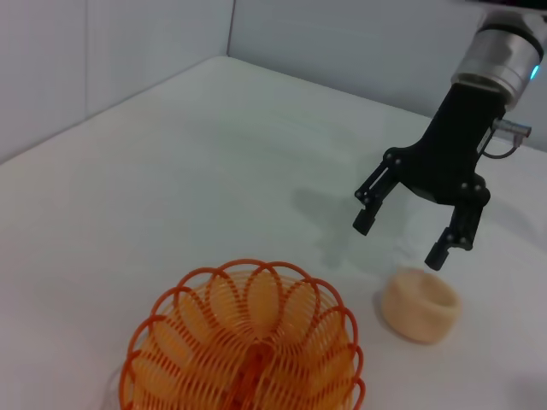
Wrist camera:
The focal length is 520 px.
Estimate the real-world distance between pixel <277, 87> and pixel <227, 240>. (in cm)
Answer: 44.8
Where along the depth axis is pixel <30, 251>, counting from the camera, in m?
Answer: 0.437
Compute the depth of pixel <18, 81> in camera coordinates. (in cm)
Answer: 51.4
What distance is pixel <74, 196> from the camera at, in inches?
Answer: 20.1
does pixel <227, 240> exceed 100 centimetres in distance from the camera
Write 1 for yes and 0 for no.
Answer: 0
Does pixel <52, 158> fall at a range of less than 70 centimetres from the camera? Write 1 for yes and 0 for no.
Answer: 1
